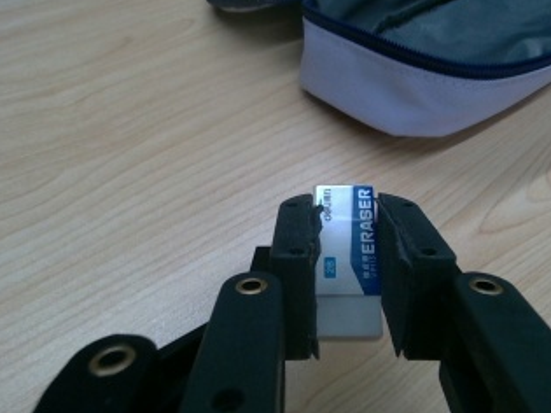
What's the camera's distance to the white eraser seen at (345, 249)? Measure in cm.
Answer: 9.7
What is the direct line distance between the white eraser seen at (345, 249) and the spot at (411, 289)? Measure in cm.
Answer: 2.6
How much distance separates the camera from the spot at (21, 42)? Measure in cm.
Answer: 25.2
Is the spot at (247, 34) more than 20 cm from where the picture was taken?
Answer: yes
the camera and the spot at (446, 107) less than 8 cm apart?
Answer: no
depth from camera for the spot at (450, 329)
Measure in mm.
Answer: 71
